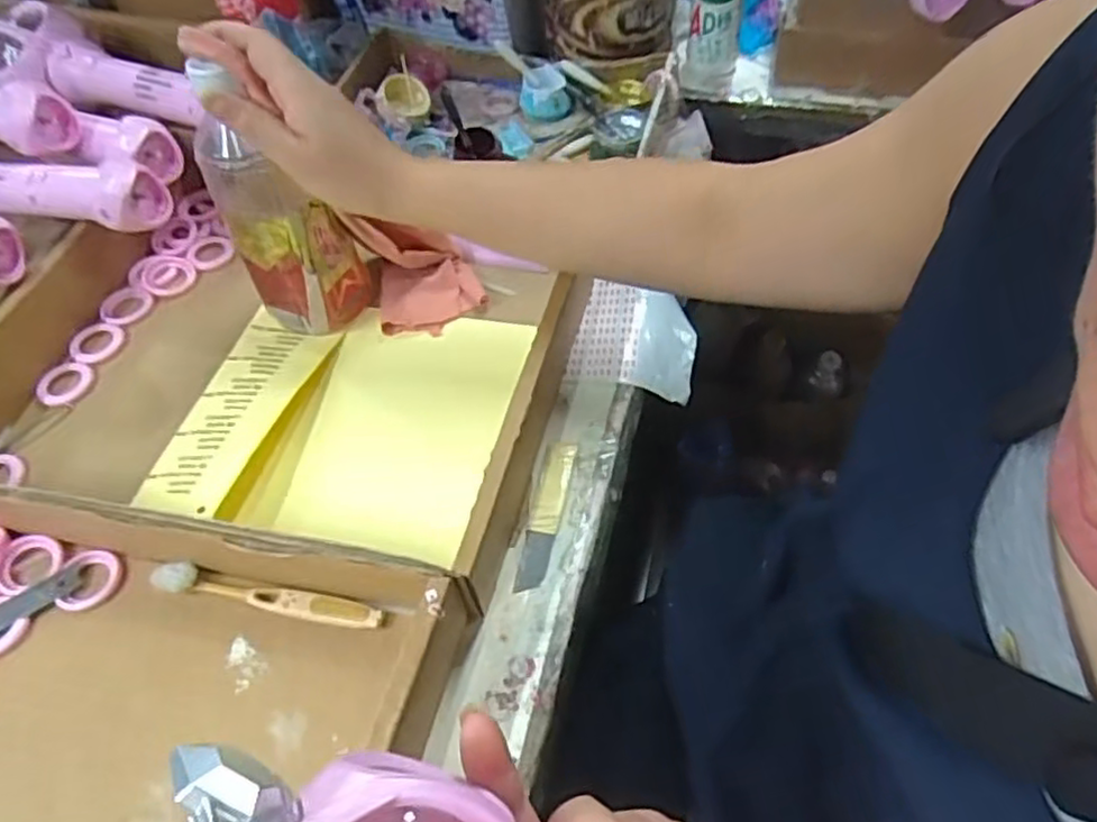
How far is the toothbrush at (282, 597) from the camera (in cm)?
43.1
